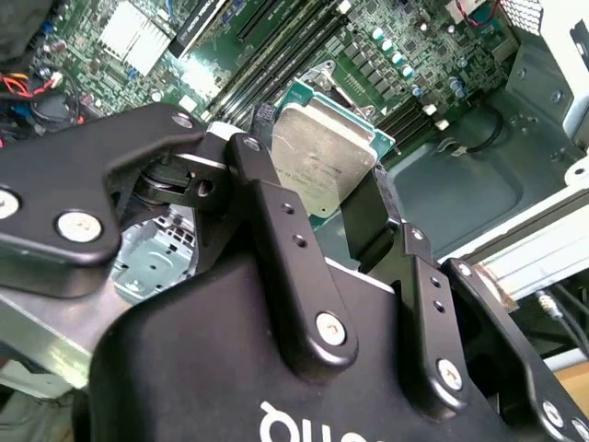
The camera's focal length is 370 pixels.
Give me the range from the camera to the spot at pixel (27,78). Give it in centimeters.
Approx. 30.7 centimeters

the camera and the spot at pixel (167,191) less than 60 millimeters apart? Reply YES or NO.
NO

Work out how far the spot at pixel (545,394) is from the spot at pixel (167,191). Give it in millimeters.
Approx. 110 millimeters

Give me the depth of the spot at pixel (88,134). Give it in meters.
Approx. 0.079 meters

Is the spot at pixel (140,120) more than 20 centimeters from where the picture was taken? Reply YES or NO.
NO

